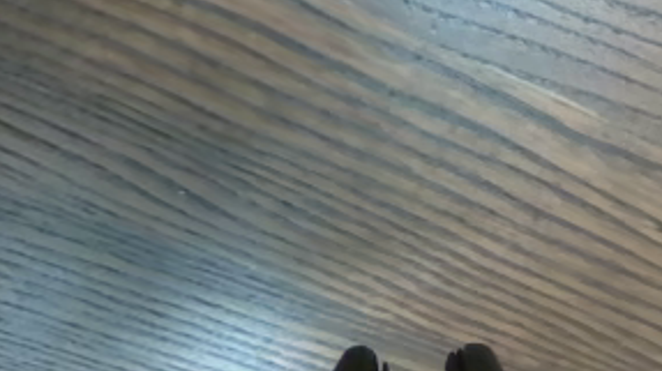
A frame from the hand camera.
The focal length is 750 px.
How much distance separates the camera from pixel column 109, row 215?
189 millimeters

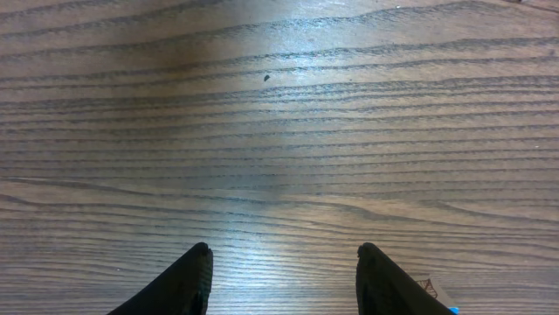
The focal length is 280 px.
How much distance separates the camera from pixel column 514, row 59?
164 millimeters

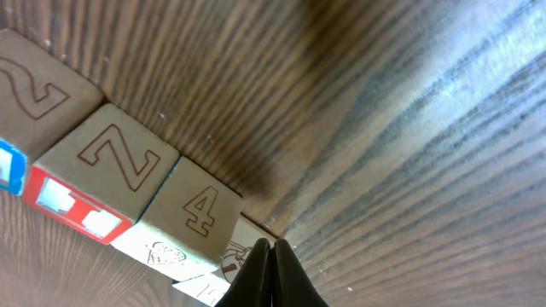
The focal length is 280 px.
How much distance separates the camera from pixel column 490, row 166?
76 millimeters

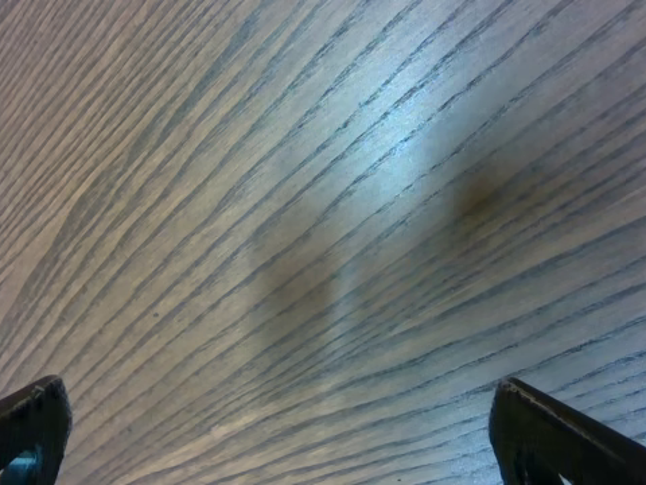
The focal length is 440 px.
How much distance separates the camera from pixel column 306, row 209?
157 millimeters

